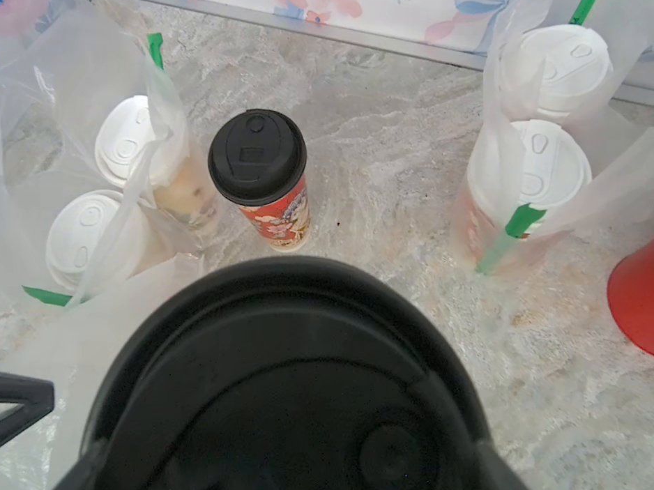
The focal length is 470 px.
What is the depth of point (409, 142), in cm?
59.3
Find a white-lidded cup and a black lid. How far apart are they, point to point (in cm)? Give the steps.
White-lidded cup: at (560, 57), depth ≈ 39.9 cm
Black lid: at (258, 150), depth ≈ 40.8 cm
Difference in the image plane ≈ 27.0 cm
Depth difference = 40.8 - 39.9 = 0.9 cm
Total distance = sqrt(difference in the image plane^2 + depth difference^2) = sqrt(27.0^2 + 0.9^2) = 27.0 cm
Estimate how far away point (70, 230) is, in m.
0.405
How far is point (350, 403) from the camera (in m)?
0.094
